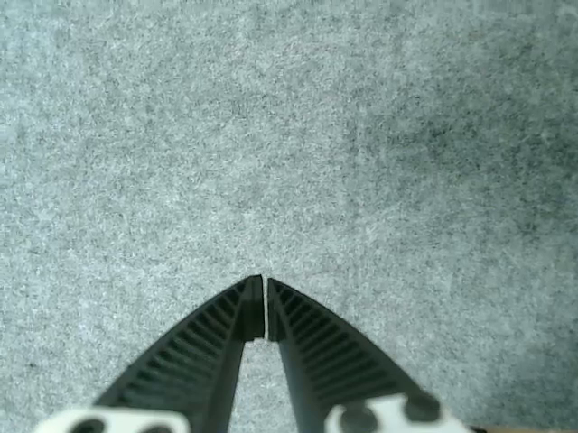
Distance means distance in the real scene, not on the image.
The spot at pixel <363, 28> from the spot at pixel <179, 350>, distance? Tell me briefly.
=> I get 18 cm.
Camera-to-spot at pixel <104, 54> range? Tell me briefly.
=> The depth is 25 cm.
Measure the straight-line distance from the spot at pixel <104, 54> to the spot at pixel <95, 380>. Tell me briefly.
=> It's about 21 cm.
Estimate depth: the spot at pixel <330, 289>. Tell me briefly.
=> Looks like 23 cm.
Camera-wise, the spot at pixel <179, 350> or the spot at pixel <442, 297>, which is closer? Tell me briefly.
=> The spot at pixel <179, 350> is the nearer one.
